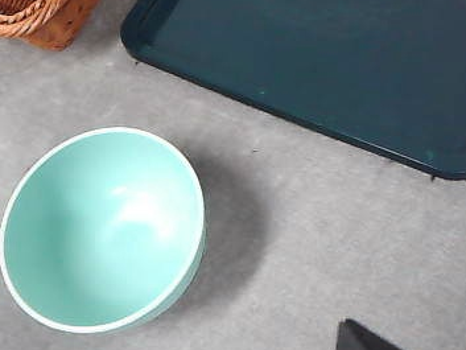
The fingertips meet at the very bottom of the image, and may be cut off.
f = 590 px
Euclidean distance to the dark teal tray at [404, 40] from fingertips - 315 mm.
the bowl at [102, 238] separation from fingertips - 260 mm.
